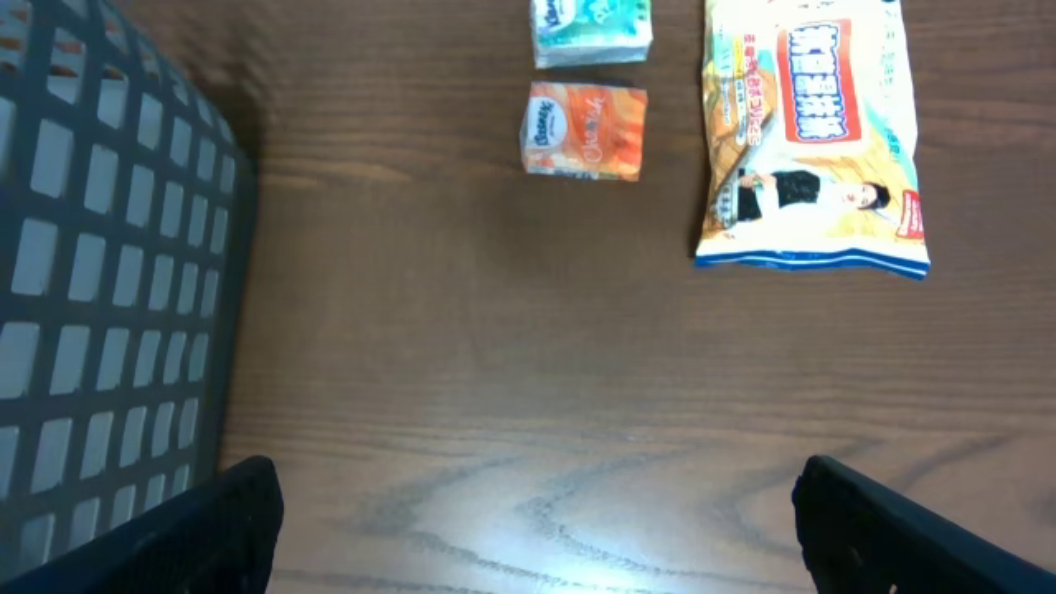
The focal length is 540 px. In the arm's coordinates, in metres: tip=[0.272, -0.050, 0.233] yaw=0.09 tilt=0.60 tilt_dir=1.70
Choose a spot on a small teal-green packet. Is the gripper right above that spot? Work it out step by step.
Small teal-green packet: pixel (588, 32)
Going straight down, the gripper lands at: (540, 407)
Gap right in the image: about 0.029 m
Gap up in the image: about 0.231 m
Image right, in the arm's axes = (cos(yaw), sin(yaw)) = (cos(0.09), sin(0.09)) = (0.996, 0.090)
Image up, in the arm's axes = (-sin(yaw), cos(yaw)) = (-0.090, 0.996)
Move = gap right * image right + gap up * image up = 0.029 * (0.996, 0.090) + 0.231 * (-0.090, 0.996) = (0.008, 0.233) m
Goal = tip + move = (0.272, -0.050) + (0.008, 0.233) = (0.280, 0.183) m
Length of the move = sqrt(0.008^2 + 0.233^2) = 0.233 m
Lined up (within 0.02 m)? 0.233 >= 0.02, so no
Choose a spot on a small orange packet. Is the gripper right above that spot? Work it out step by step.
Small orange packet: pixel (584, 117)
Going straight down, the gripper lands at: (540, 407)
Gap right in the image: about 0.027 m
Gap up in the image: about 0.176 m
Image right, in the arm's axes = (cos(yaw), sin(yaw)) = (cos(0.09), sin(0.09)) = (0.996, 0.090)
Image up, in the arm's axes = (-sin(yaw), cos(yaw)) = (-0.090, 0.996)
Move = gap right * image right + gap up * image up = 0.027 * (0.996, 0.090) + 0.176 * (-0.090, 0.996) = (0.011, 0.178) m
Goal = tip + move = (0.272, -0.050) + (0.011, 0.178) = (0.283, 0.128) m
Length of the move = sqrt(0.011^2 + 0.178^2) = 0.178 m
Lined up (within 0.02 m)? 0.178 >= 0.02, so no
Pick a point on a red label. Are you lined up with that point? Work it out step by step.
Red label: pixel (822, 122)
Going straight down, the gripper lands at: (540, 407)
Gap right in the image: about 0.164 m
Gap up in the image: about 0.167 m
Image right, in the arm's axes = (cos(yaw), sin(yaw)) = (cos(0.09), sin(0.09)) = (0.996, 0.090)
Image up, in the arm's axes = (-sin(yaw), cos(yaw)) = (-0.090, 0.996)
Move = gap right * image right + gap up * image up = 0.164 * (0.996, 0.090) + 0.167 * (-0.090, 0.996) = (0.148, 0.181) m
Goal = tip + move = (0.272, -0.050) + (0.148, 0.181) = (0.420, 0.131) m
Length of the move = sqrt(0.148^2 + 0.181^2) = 0.234 m
Lined up (within 0.02 m)? 0.234 >= 0.02, so no
